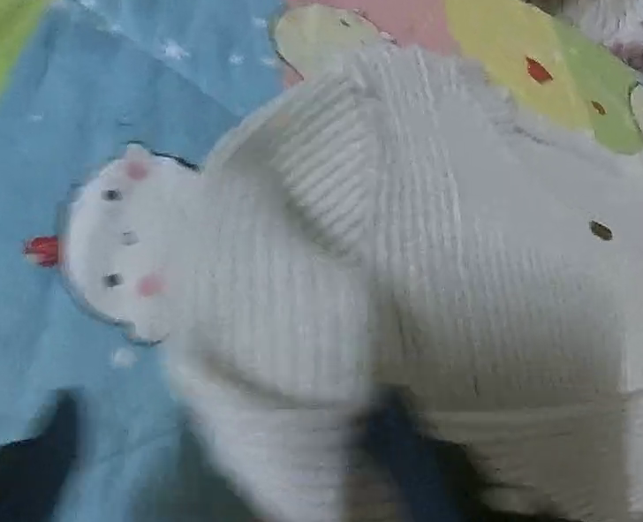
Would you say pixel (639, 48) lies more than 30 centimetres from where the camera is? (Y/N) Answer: Y.
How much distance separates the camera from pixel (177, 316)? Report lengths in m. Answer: 0.164 metres.
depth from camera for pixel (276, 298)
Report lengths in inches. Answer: 6.7 inches.
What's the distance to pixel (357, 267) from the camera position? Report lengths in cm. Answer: 19.4 centimetres.
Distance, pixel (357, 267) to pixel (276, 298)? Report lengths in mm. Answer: 37 millimetres.
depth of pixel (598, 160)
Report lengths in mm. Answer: 321 millimetres.
